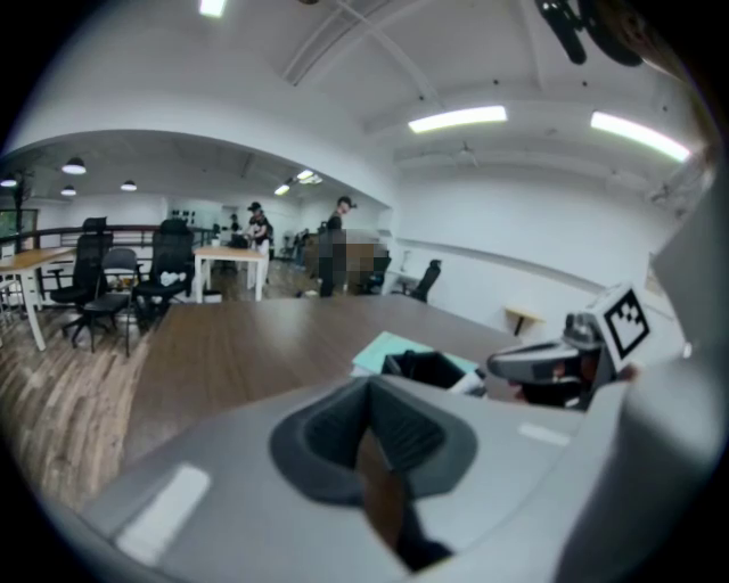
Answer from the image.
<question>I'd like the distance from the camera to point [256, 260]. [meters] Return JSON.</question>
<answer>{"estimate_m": 1.80}</answer>
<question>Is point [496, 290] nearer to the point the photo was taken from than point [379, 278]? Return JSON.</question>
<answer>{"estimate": true}</answer>
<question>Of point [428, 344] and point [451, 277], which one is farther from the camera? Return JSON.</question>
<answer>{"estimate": "point [451, 277]"}</answer>
